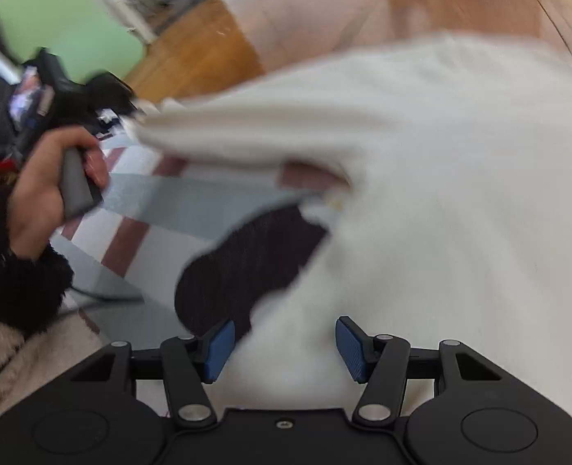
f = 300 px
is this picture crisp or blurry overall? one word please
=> blurry
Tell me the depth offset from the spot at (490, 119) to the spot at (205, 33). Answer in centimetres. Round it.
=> Roughly 42 cm farther from the camera.
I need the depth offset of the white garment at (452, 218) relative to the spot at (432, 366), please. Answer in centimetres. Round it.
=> Depth difference is 9 cm.
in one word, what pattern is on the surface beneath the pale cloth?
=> checked
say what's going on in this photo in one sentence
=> a black gripper with blue fingertips is over a large piece of white fabric spread on a patterned surface, while a hand at the left holds a black device that seems to be gripping part of the fabric.
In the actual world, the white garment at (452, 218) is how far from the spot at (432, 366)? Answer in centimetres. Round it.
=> My estimate is 12 cm.
